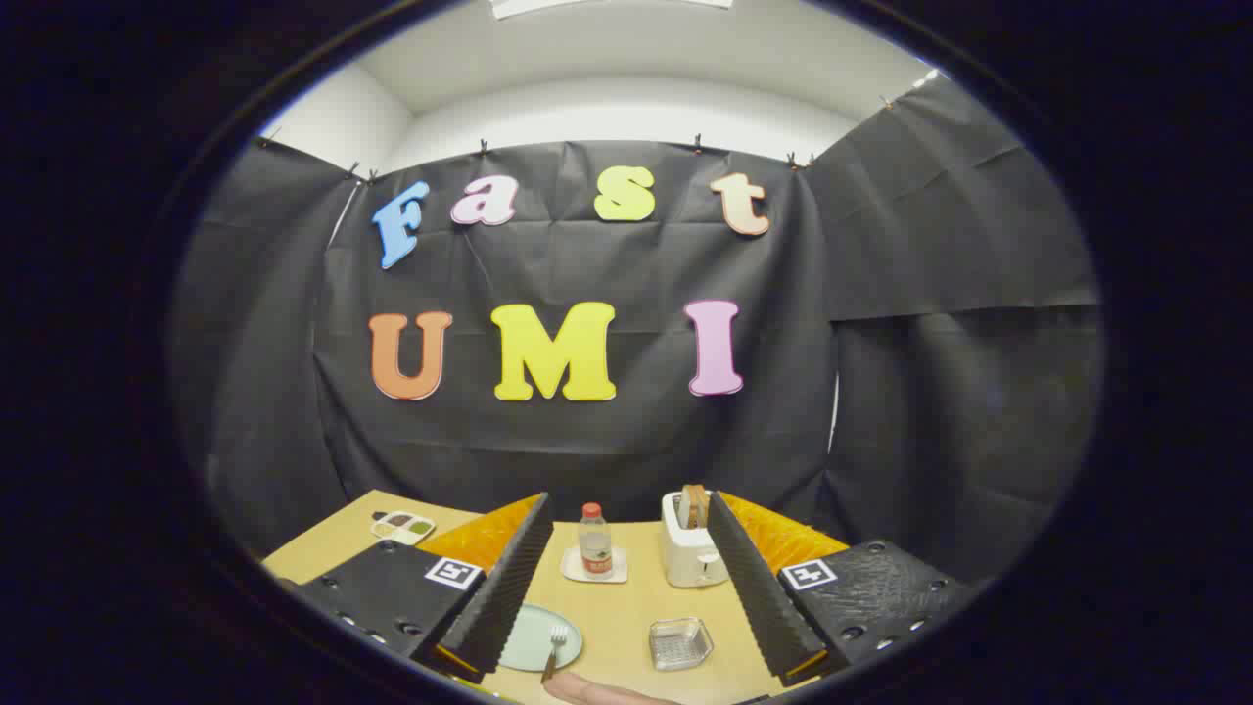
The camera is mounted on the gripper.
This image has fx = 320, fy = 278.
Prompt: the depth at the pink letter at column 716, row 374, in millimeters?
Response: 880mm

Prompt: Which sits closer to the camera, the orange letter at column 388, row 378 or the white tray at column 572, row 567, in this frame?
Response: the white tray

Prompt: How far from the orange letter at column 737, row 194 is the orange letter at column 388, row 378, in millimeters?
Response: 1386mm

